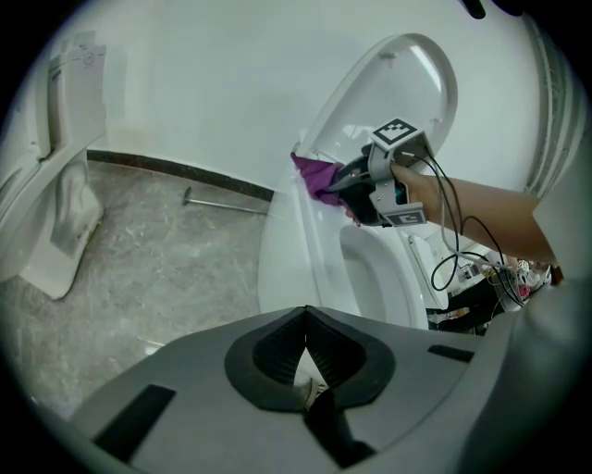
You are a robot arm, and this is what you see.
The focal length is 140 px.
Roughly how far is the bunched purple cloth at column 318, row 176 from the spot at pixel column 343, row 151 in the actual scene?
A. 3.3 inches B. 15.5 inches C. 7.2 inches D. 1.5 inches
C
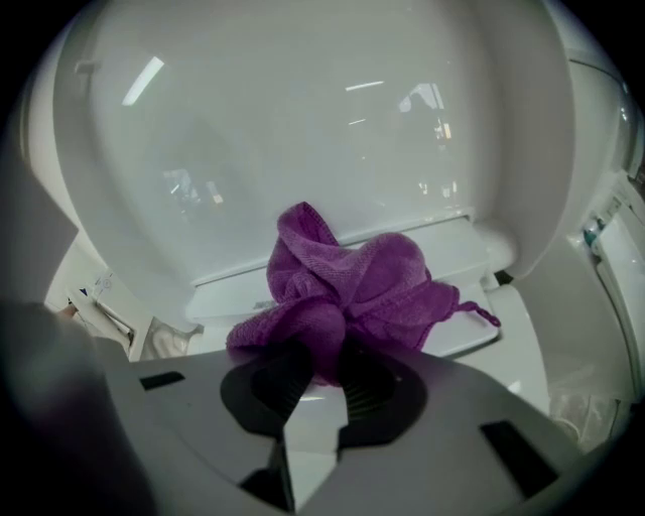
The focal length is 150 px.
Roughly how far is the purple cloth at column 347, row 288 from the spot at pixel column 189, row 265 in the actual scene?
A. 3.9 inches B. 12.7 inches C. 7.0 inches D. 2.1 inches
C
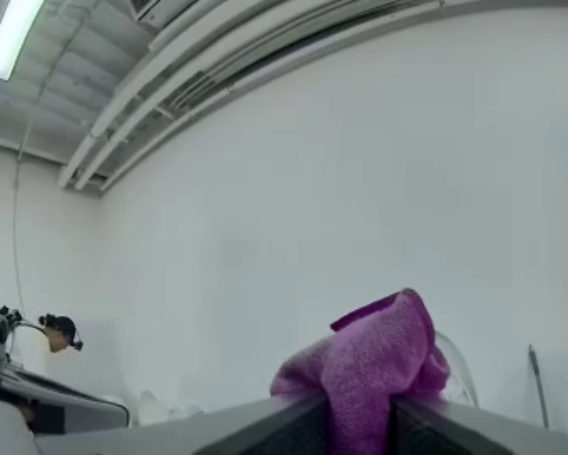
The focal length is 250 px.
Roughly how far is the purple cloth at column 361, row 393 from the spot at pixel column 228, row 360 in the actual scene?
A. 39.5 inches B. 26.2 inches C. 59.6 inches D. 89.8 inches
C
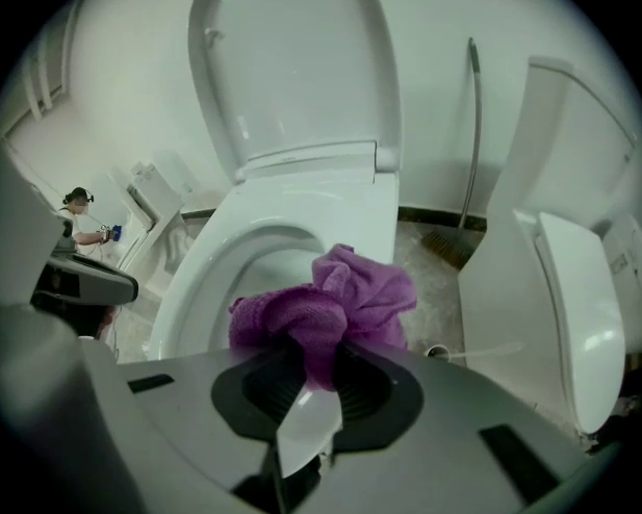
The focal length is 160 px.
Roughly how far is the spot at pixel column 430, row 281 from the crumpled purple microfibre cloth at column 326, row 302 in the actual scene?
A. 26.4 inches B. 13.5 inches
A
